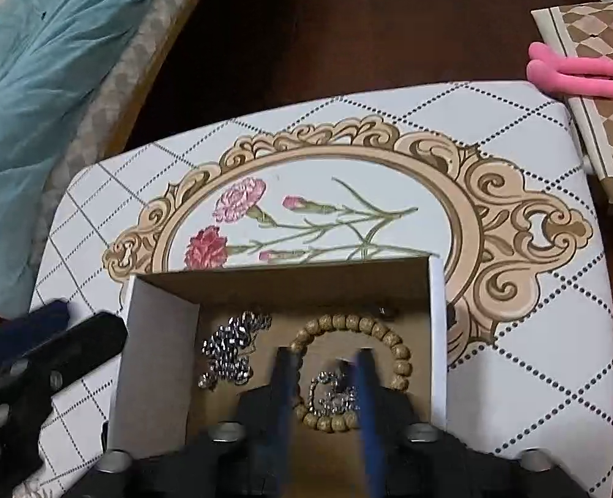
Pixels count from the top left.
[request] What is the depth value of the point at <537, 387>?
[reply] ~17.3 centimeters
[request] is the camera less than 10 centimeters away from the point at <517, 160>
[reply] no
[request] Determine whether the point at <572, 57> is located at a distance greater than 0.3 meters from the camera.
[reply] yes
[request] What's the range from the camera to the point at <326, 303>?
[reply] ~22.9 centimeters
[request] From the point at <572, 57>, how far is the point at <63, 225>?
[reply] ~81.0 centimeters
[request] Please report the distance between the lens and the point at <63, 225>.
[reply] ~40.6 centimeters
